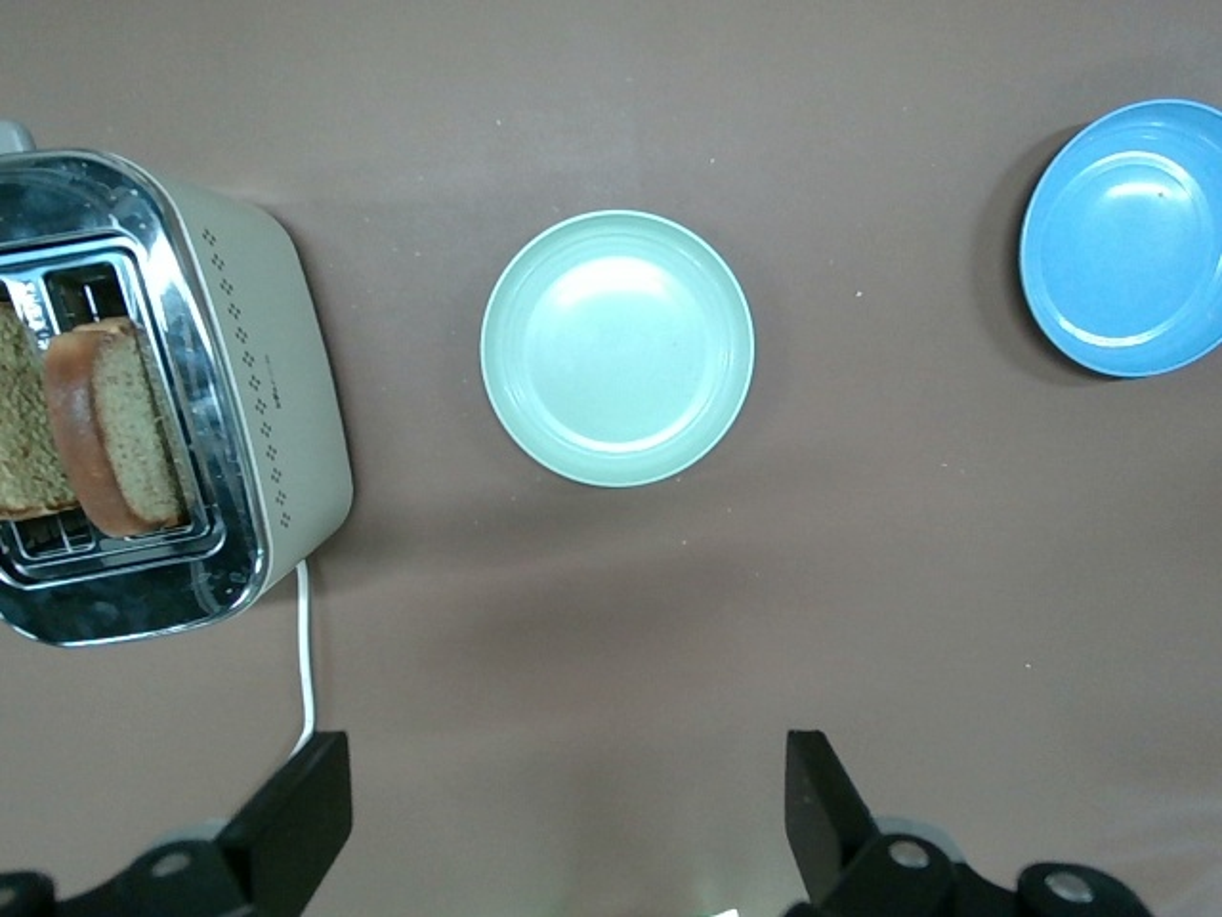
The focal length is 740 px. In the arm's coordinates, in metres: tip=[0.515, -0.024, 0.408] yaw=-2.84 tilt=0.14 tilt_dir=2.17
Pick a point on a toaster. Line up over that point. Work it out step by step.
Toaster: at (104, 237)
Going straight down, the gripper lands at: (581, 432)
Gap right in the picture: about -0.226 m
Gap up in the picture: about 0.132 m
Picture right, in the arm's axes = (cos(yaw), sin(yaw)) = (cos(-2.84), sin(-2.84)) = (-0.955, -0.297)
Picture up, in the arm's axes = (-sin(yaw), cos(yaw)) = (0.297, -0.955)
Move = gap right * picture right + gap up * picture up = -0.226 * (-0.955, -0.297) + 0.132 * (0.297, -0.955) = (0.255, -0.059) m
New position = tip + move = (0.515, -0.024) + (0.255, -0.059) = (0.770, -0.083) m
Distance to move = sqrt(0.255^2 + (-0.059)^2) = 0.262 m
Lined up to begin with (within 0.02 m)? 0.262 >= 0.02, so no
